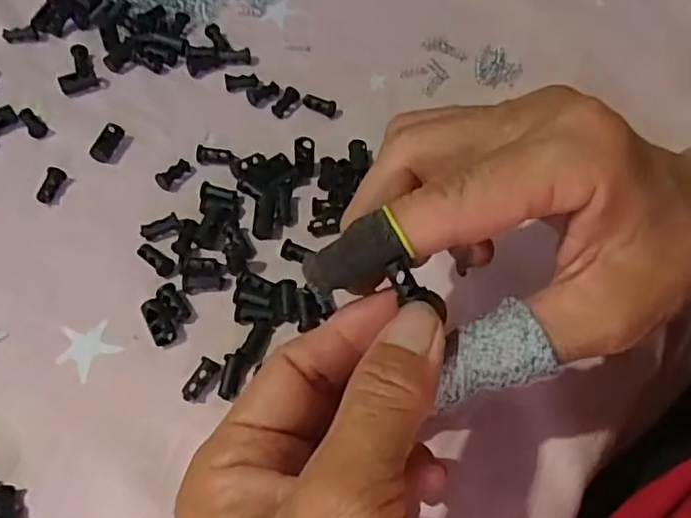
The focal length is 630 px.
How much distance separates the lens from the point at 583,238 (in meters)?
0.180

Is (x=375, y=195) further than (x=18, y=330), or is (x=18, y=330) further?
(x=18, y=330)

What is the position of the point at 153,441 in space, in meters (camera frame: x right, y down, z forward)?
(-0.070, 0.066, 0.231)

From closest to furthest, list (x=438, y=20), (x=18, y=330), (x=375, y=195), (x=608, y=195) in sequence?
1. (x=608, y=195)
2. (x=375, y=195)
3. (x=18, y=330)
4. (x=438, y=20)

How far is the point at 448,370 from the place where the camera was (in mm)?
180

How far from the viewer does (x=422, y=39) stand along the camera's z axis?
0.349 m

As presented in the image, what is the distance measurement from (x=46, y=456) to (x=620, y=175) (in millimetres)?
213

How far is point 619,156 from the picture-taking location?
16.9 cm

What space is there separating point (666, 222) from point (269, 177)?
0.562 ft

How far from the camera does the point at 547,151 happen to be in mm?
168

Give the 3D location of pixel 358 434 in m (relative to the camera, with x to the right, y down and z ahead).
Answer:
(0.003, 0.042, 0.150)

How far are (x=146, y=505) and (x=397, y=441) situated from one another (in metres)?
0.112

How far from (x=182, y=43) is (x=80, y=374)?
18.5 cm

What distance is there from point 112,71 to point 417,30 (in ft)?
0.546

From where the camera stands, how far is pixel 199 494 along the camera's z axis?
0.539 ft

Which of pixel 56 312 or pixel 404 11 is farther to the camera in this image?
pixel 404 11

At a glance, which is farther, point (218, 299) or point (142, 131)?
point (142, 131)

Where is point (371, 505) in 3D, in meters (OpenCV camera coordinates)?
(0.006, 0.055, 0.138)

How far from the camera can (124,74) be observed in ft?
1.089

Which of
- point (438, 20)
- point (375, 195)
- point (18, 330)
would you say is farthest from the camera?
point (438, 20)

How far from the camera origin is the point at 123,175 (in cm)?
29.8

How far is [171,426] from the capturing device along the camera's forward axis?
9.19 inches

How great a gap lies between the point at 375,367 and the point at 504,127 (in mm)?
83
